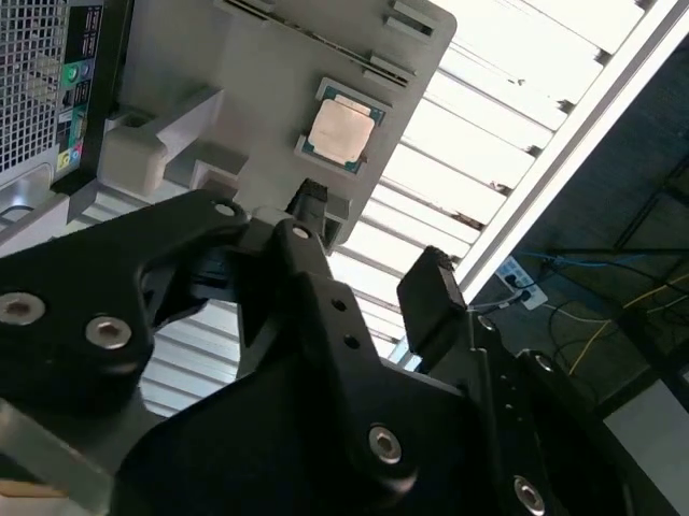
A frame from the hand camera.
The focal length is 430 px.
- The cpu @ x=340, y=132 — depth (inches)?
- ~12.9 inches.
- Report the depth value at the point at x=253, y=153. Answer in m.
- ~0.354 meters.
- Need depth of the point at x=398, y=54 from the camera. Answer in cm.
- ~30.9 centimeters.
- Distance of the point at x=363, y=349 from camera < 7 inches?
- Yes.
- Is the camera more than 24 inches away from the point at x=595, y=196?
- Yes.
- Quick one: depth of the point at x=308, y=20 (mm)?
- ~300 millimeters.
